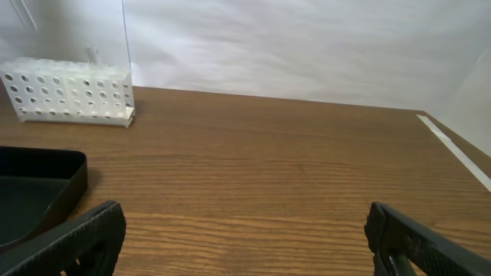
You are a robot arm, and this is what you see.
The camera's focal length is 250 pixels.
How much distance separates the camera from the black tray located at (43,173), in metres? Roughly 0.320 metres
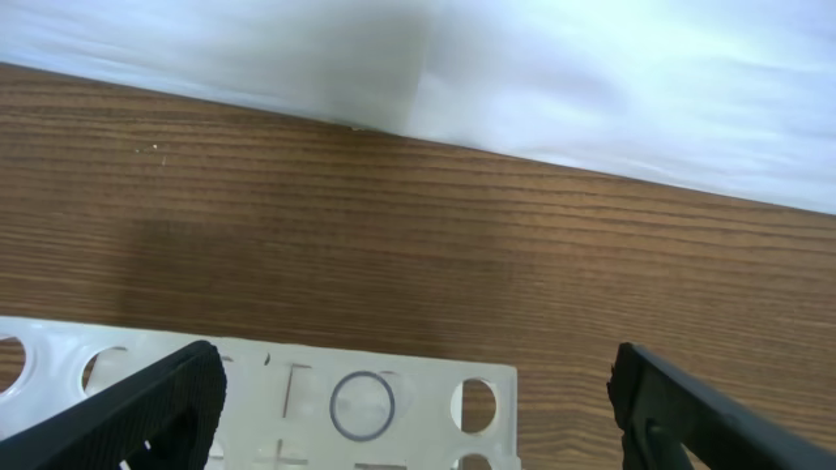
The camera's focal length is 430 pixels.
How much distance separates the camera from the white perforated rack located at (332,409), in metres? Roughly 0.142 metres
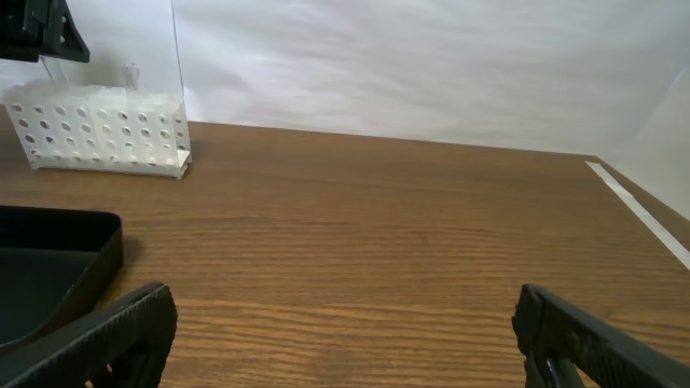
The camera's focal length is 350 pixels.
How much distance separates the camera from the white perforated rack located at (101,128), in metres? Roughly 0.411 metres
